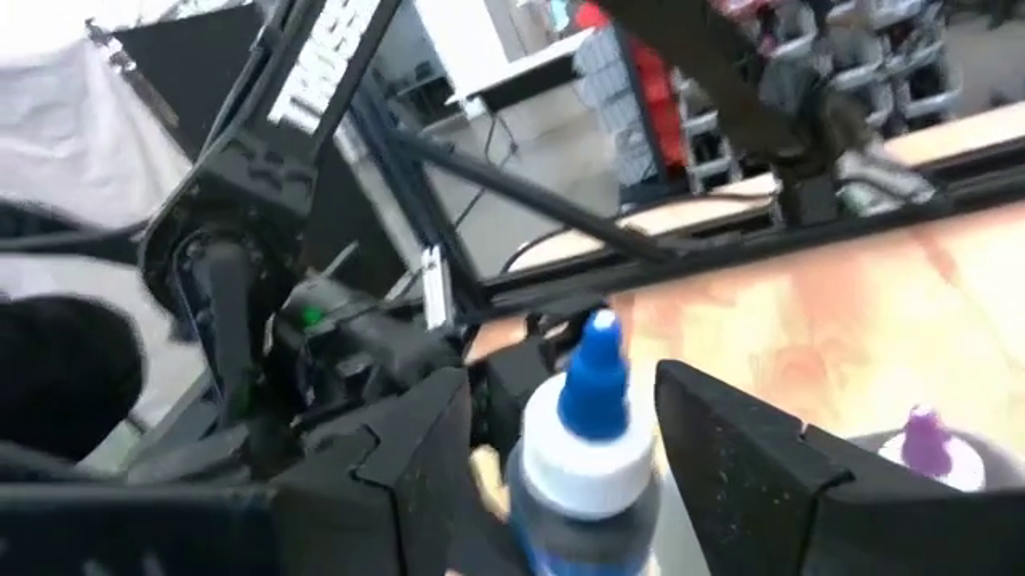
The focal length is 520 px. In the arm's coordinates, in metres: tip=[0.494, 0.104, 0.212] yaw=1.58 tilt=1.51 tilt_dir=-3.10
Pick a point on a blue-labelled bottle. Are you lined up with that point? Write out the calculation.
Blue-labelled bottle: at (582, 479)
Going straight down, the gripper lands at: (568, 386)
Error right in the picture ≈ -0.003 m
Error up in the picture ≈ -0.015 m
Picture right, in the arm's axes = (cos(yaw), sin(yaw)) = (cos(1.58), sin(1.58)) = (-0.009, 1.000)
Picture up, in the arm's axes = (-sin(yaw), cos(yaw)) = (-1.000, -0.009)
Move = error right × picture right + error up × picture up = -0.003 × (-0.009, 1.000) + (-0.015) × (-1.000, -0.009) = (0.015, -0.003) m
New position = tip + move = (0.494, 0.104) + (0.015, -0.003) = (0.509, 0.101) m
Distance to move = √(0.015² + (-0.003)²) = 0.015 m
Lined up (within 0.02 m)? 0.015 < 0.02, so yes
